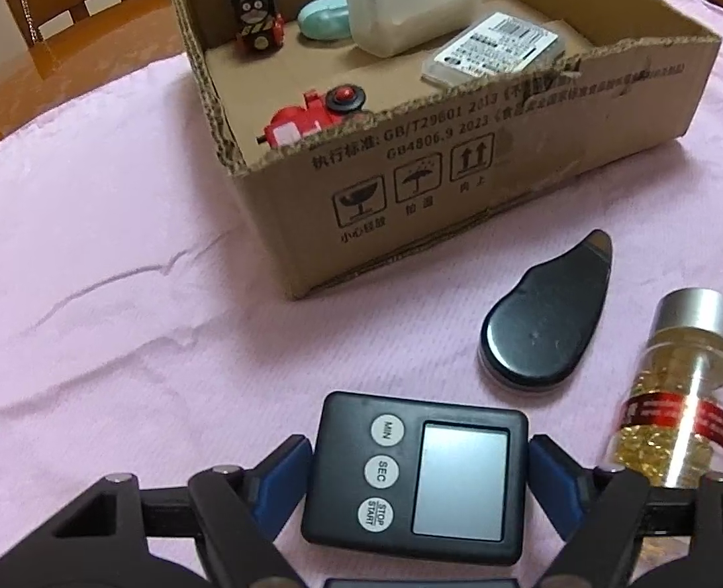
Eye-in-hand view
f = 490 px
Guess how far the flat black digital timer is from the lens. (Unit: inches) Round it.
roughly 6 in
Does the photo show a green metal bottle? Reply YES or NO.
NO
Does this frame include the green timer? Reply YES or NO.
NO
